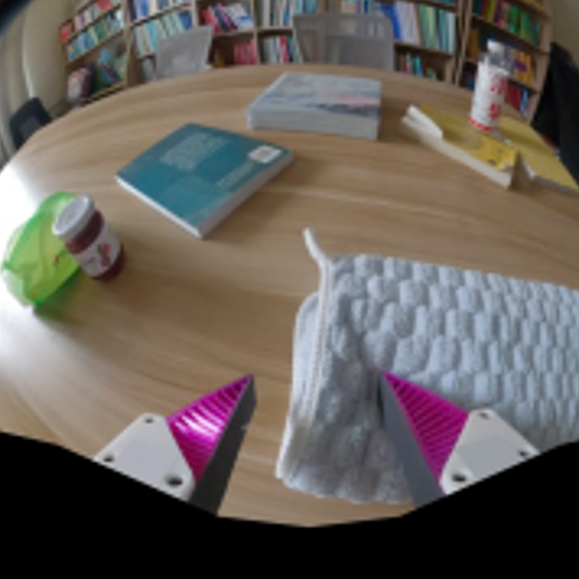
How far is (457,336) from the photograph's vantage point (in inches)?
7.43

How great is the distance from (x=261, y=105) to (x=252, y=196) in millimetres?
191

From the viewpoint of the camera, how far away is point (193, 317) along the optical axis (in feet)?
0.833

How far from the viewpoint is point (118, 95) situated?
29.46 inches

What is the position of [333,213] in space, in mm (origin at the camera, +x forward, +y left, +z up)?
(307, -49, 85)

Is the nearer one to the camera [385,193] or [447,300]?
[447,300]

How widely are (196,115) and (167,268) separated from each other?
395mm

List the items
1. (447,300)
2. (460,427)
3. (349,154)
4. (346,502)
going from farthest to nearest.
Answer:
(349,154), (447,300), (346,502), (460,427)

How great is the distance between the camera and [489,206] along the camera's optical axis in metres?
0.302

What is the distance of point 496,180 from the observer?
0.325 metres

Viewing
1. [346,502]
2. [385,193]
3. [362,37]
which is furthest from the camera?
[362,37]

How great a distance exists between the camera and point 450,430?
8.8 cm

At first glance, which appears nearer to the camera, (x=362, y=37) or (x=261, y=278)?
(x=261, y=278)

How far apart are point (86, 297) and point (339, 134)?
1.388 feet

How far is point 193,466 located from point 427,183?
15.14 inches

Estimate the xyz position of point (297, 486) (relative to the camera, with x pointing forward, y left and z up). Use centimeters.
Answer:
(14.9, -0.3, -12.6)

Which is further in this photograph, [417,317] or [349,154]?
[349,154]

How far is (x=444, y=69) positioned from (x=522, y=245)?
167.3cm

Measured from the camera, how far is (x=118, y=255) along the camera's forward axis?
0.279 m

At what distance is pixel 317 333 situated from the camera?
0.198m

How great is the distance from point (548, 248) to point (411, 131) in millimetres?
283

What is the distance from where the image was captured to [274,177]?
34.8cm

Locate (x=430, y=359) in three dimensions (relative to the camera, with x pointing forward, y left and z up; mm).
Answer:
(182, -100, -52)
